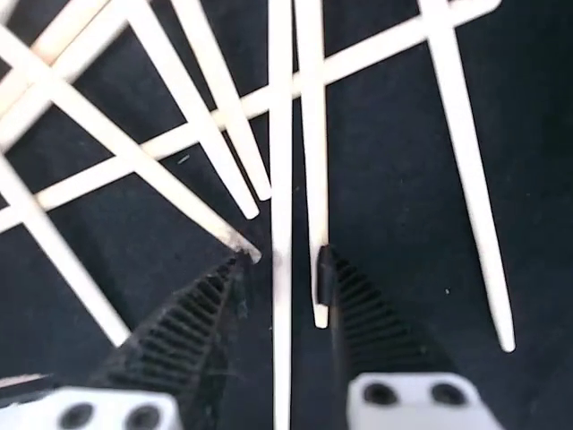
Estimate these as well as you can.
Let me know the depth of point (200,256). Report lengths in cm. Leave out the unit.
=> 13.2
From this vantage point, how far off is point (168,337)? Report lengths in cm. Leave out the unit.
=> 9.6
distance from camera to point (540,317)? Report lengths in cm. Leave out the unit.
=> 14.3
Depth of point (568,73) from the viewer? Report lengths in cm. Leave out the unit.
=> 10.6
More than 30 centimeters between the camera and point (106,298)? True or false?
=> false
